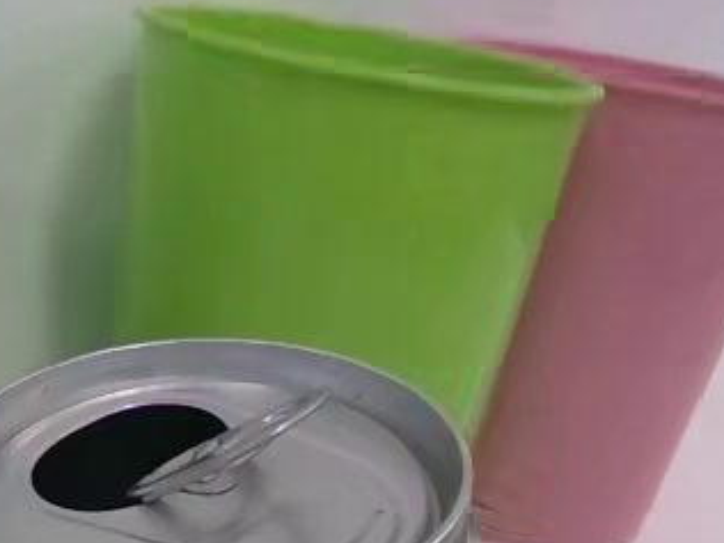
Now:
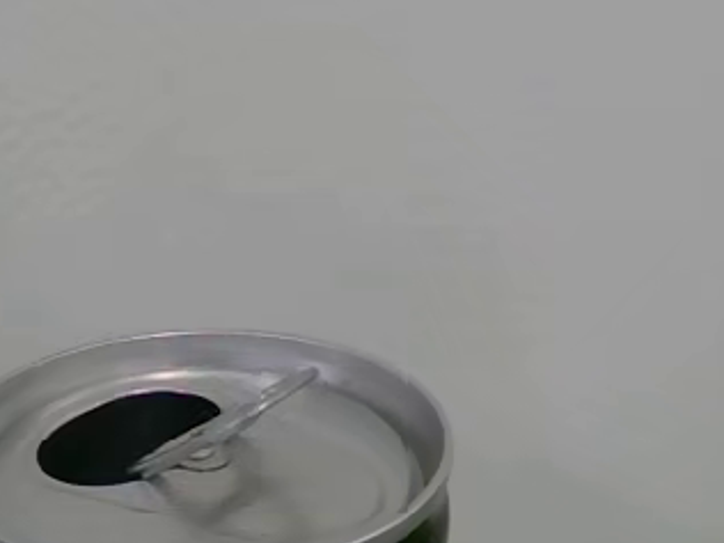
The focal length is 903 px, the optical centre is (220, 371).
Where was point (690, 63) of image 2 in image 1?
out of view
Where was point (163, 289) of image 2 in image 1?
out of view
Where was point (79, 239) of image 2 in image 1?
out of view
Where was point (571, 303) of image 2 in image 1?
out of view
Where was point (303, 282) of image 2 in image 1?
out of view
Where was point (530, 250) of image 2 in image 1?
out of view
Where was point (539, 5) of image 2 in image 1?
out of view
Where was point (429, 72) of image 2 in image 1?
out of view
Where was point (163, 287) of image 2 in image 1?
out of view
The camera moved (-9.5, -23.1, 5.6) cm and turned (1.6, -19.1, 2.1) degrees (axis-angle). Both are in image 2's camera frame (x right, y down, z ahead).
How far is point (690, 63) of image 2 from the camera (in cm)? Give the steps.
Same point in image 1: out of view, so can't triangulate
Estimated depth ≈ 19.8 cm
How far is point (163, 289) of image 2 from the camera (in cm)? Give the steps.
Same point in image 1: out of view, so can't triangulate
Estimated depth ≈ 18.8 cm
